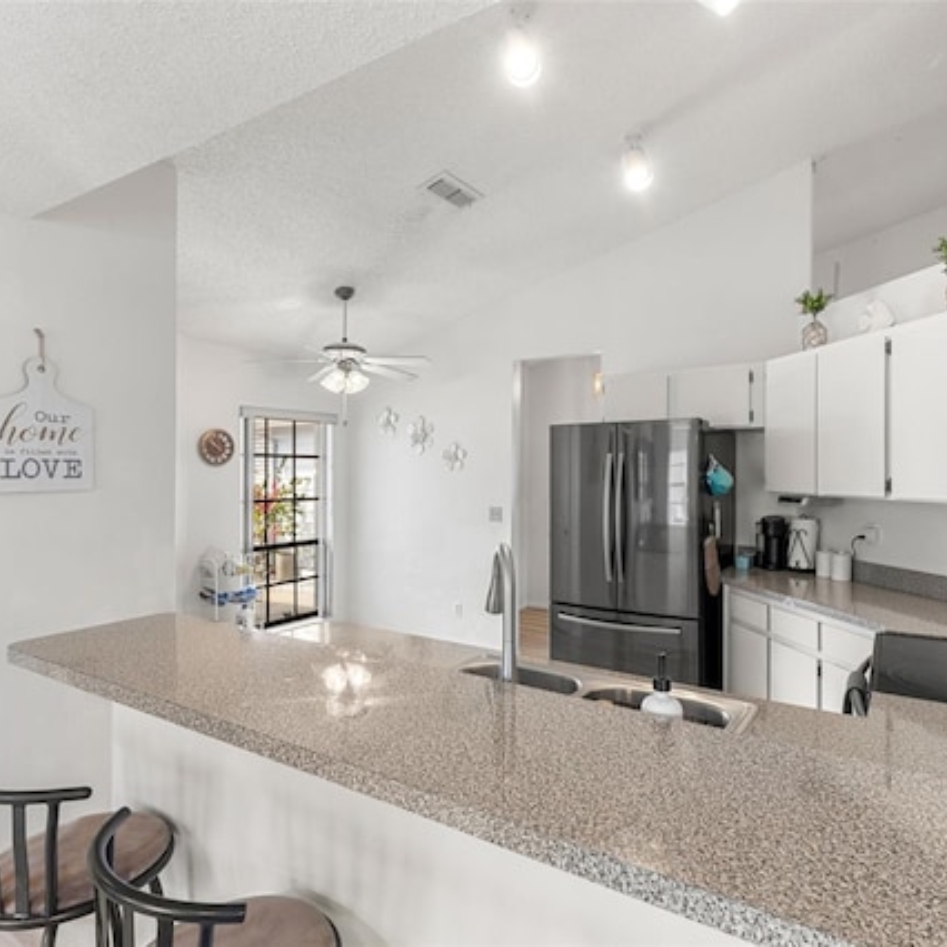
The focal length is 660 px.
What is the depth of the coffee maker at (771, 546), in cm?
379.7
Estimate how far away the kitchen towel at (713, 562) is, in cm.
349.0
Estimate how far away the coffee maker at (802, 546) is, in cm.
371.1
